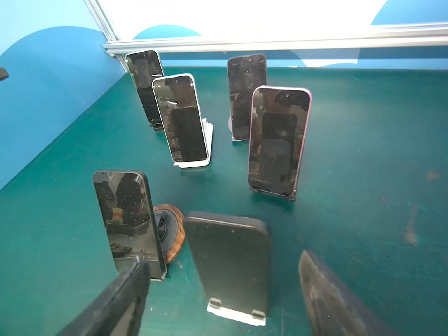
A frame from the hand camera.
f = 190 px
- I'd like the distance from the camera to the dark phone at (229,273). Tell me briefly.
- 18.1 cm from the camera.
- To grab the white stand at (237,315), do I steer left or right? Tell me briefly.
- Confirmed: right.
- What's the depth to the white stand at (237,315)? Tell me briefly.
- I'd say 22.7 cm.
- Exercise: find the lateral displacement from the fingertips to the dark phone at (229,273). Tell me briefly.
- Estimate: 0.9 cm right.
